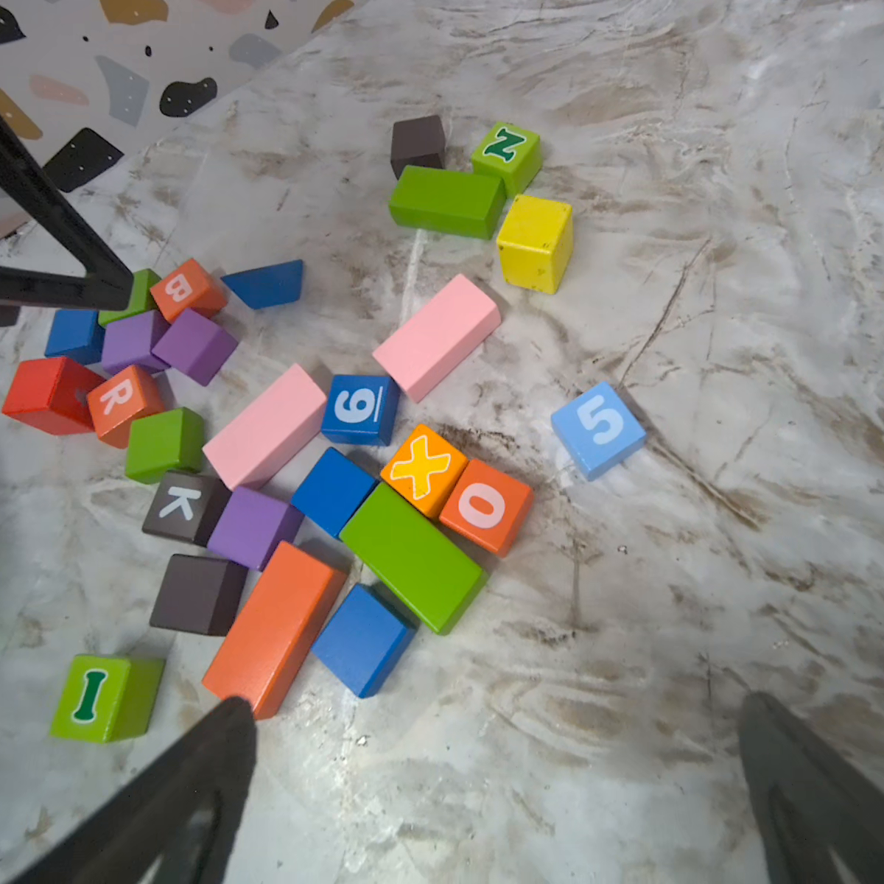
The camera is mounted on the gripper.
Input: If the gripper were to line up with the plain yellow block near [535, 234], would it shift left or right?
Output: right
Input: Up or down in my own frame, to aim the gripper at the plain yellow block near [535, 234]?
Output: up
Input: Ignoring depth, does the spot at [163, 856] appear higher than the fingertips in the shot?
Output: no
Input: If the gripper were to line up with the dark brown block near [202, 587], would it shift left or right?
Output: left
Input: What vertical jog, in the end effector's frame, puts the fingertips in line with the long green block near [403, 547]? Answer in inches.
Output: 1.6 down
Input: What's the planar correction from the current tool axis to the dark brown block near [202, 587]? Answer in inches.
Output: 5.1 left / 2.4 down
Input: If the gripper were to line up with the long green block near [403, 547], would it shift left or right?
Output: left
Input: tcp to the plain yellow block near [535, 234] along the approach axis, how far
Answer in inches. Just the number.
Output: 7.3
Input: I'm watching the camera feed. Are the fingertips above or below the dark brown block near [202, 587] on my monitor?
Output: below
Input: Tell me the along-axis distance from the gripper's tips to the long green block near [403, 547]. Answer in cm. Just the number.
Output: 10.2
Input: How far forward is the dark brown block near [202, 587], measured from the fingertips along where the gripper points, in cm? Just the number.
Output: 10.1
